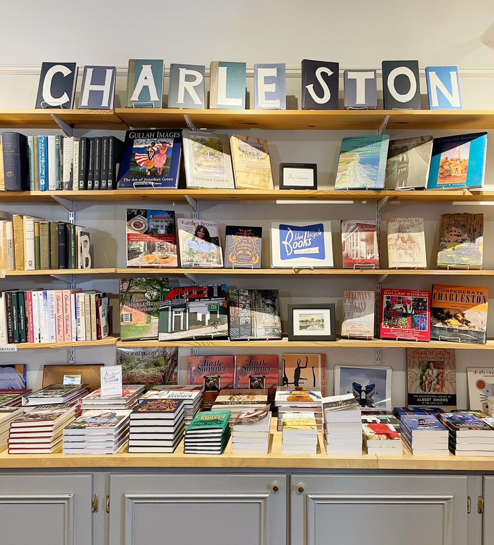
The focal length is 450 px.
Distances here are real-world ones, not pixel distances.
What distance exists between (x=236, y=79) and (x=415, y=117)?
875 millimetres

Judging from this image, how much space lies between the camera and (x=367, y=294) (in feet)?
7.38

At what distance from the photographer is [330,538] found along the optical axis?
183 centimetres

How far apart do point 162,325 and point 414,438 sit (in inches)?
49.1

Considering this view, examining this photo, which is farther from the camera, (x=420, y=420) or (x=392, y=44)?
(x=392, y=44)

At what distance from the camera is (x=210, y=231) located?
7.47ft

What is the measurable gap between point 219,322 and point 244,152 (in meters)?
0.85

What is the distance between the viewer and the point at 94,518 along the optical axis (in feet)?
6.09

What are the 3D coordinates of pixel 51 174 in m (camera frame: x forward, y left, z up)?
(2.17, 0.94, 0.47)

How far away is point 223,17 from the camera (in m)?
2.38

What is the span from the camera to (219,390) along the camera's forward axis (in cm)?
238

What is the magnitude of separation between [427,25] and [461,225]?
3.53 feet

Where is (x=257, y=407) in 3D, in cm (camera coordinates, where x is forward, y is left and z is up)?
(208, -5, -62)

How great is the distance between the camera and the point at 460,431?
188 cm

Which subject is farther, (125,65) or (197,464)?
(125,65)

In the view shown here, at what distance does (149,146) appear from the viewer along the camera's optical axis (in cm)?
220

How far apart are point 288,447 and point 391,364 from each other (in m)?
0.81

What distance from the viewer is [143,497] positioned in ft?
6.05

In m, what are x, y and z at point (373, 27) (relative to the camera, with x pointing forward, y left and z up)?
(2.36, -0.66, 1.29)

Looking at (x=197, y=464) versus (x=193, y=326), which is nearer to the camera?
(x=197, y=464)

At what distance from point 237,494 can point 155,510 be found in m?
0.34
